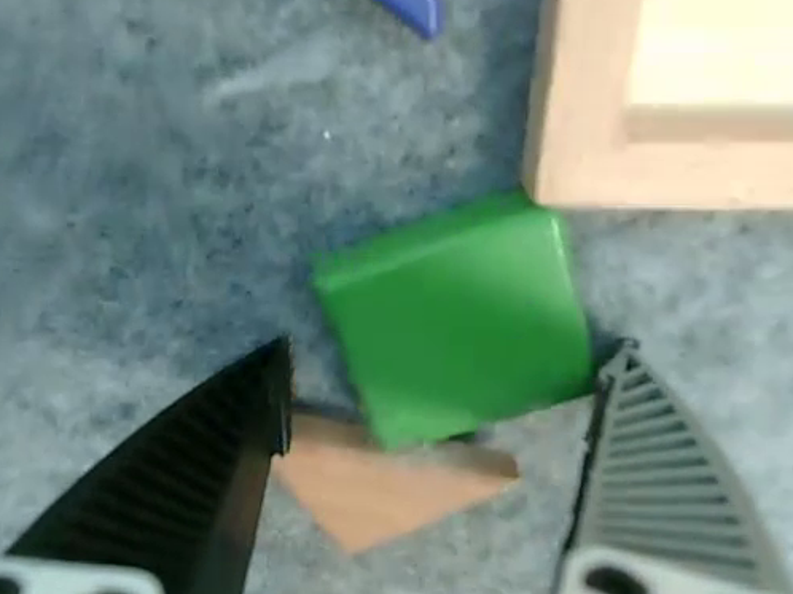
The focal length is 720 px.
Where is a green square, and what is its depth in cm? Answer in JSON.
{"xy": [454, 311], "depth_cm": 10.8}
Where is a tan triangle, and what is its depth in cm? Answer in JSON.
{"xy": [370, 496], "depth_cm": 12.6}
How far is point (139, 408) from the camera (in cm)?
12.8
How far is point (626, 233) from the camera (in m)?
0.111
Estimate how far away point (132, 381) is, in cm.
12.5
